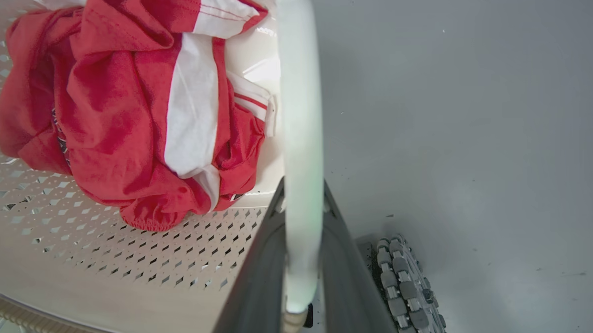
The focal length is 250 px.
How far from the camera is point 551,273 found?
0.16 meters

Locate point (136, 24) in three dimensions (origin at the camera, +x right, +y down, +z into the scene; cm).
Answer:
(-10.9, -9.7, 16.4)

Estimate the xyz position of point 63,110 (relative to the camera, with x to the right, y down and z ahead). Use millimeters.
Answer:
(-191, -46, 196)

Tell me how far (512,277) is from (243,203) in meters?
0.20

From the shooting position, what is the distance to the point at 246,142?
17.7 centimetres

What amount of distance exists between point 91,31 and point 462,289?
32.9 cm

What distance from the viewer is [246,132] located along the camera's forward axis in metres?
0.17

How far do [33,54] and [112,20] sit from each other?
8.3 centimetres

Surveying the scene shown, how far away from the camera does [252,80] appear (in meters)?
0.17

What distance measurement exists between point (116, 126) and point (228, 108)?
0.308ft

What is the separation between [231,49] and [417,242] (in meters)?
0.19

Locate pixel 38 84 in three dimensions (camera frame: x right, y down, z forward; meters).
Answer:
(-0.215, -0.069, 0.196)

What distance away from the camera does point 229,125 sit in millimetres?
177

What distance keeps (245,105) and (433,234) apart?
0.529ft

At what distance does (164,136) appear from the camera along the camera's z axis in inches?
7.27

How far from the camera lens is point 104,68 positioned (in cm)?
18.2

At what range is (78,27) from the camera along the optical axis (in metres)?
0.18

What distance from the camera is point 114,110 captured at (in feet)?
0.60
